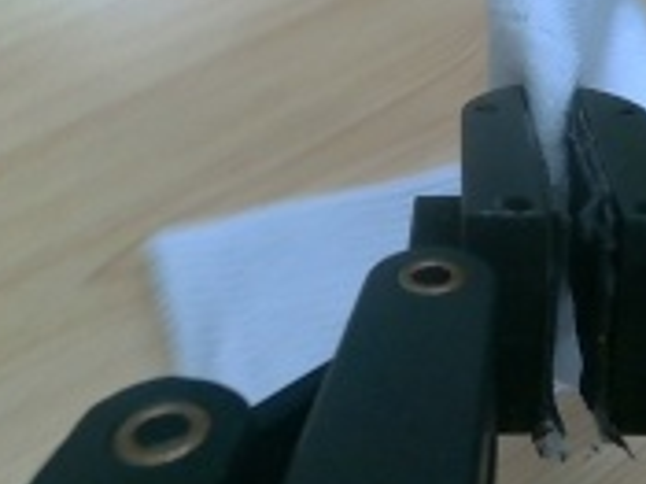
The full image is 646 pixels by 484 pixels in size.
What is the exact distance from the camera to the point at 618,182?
84 mm

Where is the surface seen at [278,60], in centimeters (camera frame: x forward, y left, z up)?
(25.2, 1.3, 5.6)

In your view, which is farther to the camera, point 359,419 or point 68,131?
point 68,131

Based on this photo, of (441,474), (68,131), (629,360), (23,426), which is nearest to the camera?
(441,474)

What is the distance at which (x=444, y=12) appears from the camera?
260mm

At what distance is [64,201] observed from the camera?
0.23 metres

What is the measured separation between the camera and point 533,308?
0.275 ft

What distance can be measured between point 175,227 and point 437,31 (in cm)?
10.3

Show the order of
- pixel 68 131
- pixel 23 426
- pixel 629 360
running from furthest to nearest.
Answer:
1. pixel 68 131
2. pixel 23 426
3. pixel 629 360

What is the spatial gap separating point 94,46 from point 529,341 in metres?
0.20

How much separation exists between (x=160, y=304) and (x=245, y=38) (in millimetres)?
89

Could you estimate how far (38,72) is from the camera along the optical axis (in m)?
0.25

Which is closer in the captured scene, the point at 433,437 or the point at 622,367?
the point at 433,437

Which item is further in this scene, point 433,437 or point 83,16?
point 83,16

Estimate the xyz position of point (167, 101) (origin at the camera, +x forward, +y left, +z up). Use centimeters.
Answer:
(24.6, 4.4, 4.1)

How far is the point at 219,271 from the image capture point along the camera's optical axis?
0.22 meters

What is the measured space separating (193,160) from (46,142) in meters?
0.04

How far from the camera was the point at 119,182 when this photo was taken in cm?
23.4

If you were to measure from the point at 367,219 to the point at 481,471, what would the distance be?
6.70 inches

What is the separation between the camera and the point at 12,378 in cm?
21.2

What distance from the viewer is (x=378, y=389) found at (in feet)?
0.21

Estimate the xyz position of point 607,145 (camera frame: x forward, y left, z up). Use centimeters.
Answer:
(9.2, -3.4, 1.1)
